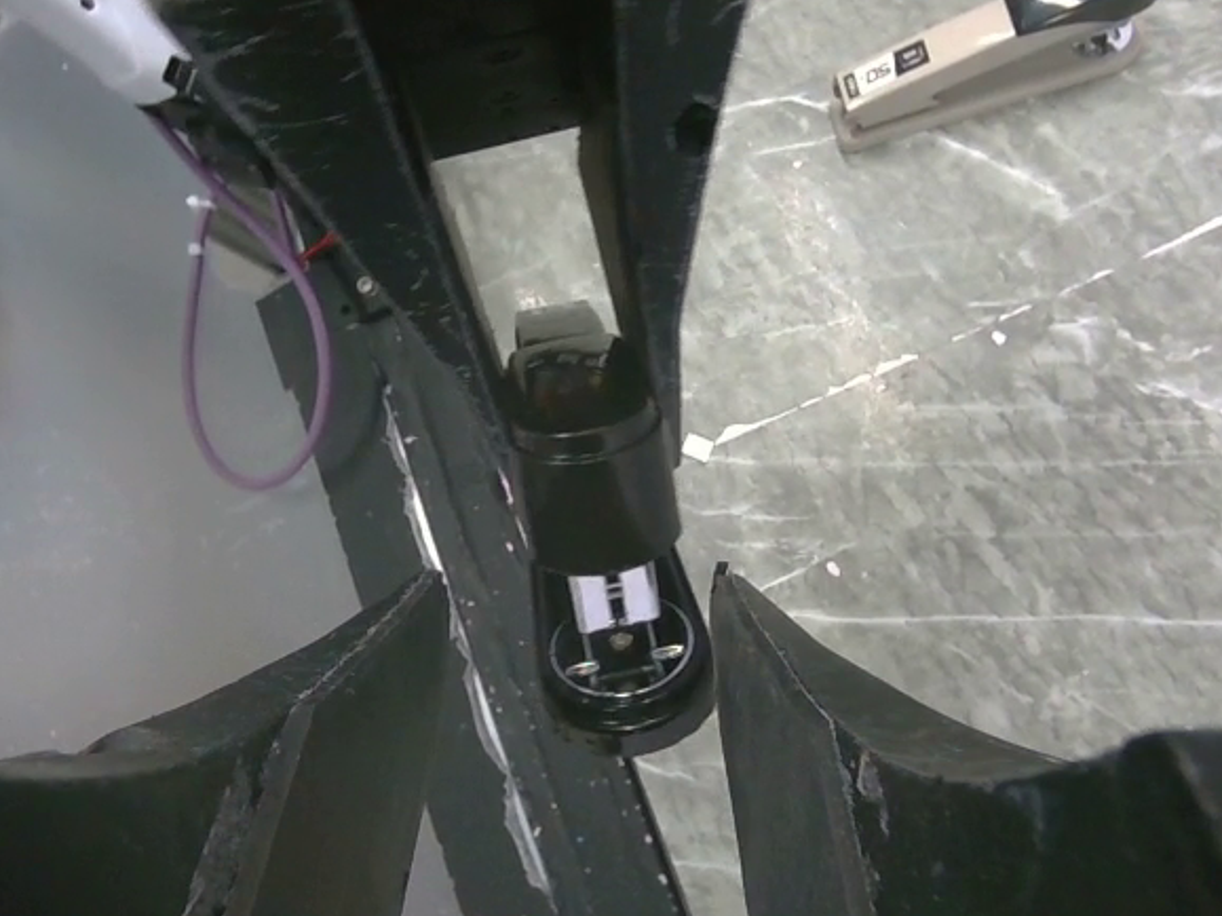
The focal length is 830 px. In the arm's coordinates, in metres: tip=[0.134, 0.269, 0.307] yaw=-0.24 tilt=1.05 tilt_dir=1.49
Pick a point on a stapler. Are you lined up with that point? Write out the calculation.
Stapler: at (1043, 39)
Spot straight below the gripper: (576, 590)
Offset right in the image ≈ 0.148 m
Offset up in the image ≈ 0.267 m
Image right, in the arm's axes = (cos(yaw), sin(yaw)) = (cos(-0.24), sin(-0.24)) = (0.971, -0.238)
Image up, in the arm's axes = (-sin(yaw), cos(yaw)) = (0.238, 0.971)
Move = offset right × image right + offset up × image up = 0.148 × (0.971, -0.238) + 0.267 × (0.238, 0.971) = (0.207, 0.224) m
New position = tip + move = (0.134, 0.269) + (0.207, 0.224) = (0.341, 0.493) m
Length of the move = √(0.207² + 0.224²) = 0.305 m
Lined up (within 0.02 m)? 0.305 ≥ 0.02, so no
